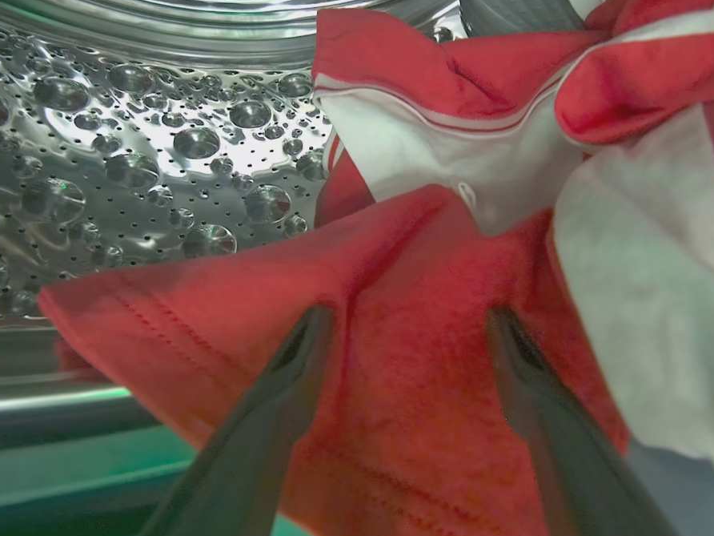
Ranking pixel (168,140) and pixel (82,433) by distance from the camera, which comes out farther? Return JSON.
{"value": "pixel (168,140)"}
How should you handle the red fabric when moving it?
Pinch a fold of it firmly and lift slowly so it doesn't snag or drag other fabric along.
Would you say the shiny steel drum at (104,156) or pixel (80,430) is farther from the camera? Return JSON.
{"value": "shiny steel drum at (104,156)"}
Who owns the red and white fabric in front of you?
I can't tell from the photo who owns it.
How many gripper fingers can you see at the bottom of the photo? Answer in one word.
Two
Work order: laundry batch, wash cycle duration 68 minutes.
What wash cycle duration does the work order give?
68 minutes
